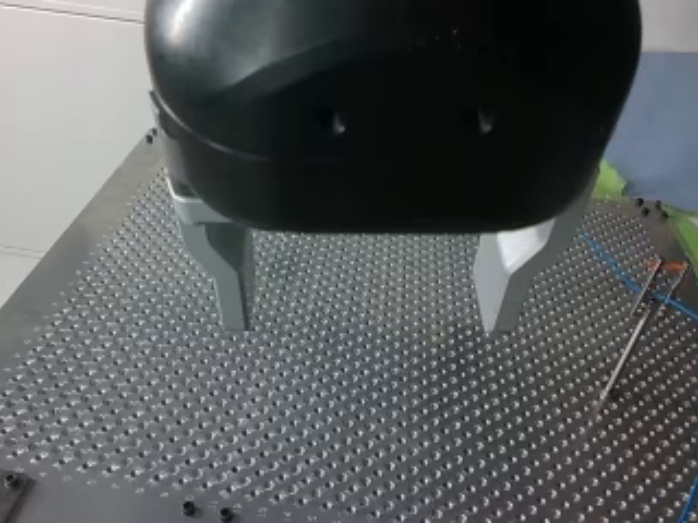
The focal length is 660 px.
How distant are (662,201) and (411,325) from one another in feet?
1.921

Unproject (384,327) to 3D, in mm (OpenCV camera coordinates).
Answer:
(40, 73, 730)

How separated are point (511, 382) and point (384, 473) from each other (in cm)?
18.8

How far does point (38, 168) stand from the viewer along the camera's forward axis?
1.644 m

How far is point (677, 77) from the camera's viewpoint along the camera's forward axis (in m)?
1.338

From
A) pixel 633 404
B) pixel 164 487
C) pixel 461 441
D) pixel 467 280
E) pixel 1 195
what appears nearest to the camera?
pixel 164 487

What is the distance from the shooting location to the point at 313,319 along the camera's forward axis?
0.726 m

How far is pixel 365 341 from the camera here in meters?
0.708

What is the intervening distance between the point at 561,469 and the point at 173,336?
15.53 inches

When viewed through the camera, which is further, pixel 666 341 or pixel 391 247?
pixel 391 247

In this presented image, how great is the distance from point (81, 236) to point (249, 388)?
326 mm

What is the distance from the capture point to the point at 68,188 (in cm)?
166.8

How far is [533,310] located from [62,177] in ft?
4.266

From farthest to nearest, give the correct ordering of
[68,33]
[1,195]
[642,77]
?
[1,195] > [68,33] > [642,77]

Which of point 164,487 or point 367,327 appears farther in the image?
point 367,327

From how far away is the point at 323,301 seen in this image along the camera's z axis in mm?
755

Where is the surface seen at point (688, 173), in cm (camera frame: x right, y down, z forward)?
(56.9, -14.8, 115.0)

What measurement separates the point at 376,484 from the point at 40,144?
4.557 ft

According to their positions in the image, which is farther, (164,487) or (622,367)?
(622,367)

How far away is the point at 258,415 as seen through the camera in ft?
1.980

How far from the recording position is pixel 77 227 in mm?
812

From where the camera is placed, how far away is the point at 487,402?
0.657 m

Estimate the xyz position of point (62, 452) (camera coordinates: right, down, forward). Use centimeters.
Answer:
(-24.0, 16.0, 54.2)
